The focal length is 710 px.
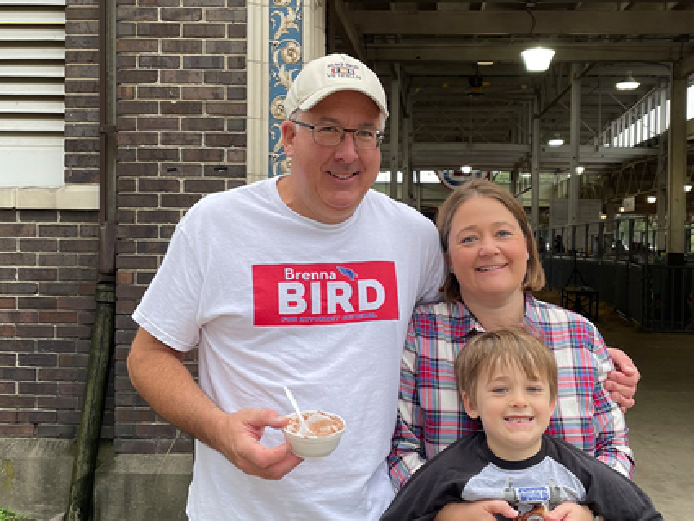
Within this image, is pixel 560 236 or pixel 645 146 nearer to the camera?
pixel 560 236

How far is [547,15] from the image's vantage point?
39.0ft

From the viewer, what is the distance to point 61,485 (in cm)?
476

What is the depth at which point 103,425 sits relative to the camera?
15.8 ft

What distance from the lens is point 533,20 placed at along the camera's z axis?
11.8 metres

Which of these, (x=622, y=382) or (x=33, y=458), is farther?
(x=33, y=458)

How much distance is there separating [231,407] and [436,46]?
43.7 feet

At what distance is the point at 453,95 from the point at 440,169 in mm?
3341

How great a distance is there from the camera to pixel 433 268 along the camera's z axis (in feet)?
6.89

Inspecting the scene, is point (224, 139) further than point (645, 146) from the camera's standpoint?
No

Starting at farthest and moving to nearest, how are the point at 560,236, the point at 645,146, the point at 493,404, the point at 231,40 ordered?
the point at 645,146 > the point at 560,236 > the point at 231,40 > the point at 493,404

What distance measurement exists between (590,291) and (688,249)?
4724 mm

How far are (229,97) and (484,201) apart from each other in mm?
2845

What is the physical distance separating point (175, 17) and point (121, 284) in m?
1.71

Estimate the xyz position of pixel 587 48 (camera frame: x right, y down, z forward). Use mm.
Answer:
(5028, -4445, 14683)

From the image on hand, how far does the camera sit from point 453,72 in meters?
21.7

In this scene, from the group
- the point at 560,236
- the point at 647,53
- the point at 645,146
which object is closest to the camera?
the point at 647,53

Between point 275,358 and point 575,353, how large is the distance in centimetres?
83

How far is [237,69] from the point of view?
14.6 ft

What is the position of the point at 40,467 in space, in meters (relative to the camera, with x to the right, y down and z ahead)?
(-2.01, 1.36, 4.75)

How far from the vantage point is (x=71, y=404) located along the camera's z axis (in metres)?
4.86

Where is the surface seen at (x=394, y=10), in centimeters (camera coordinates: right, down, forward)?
(79, -416, 1182)

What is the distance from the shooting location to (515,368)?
5.81 ft
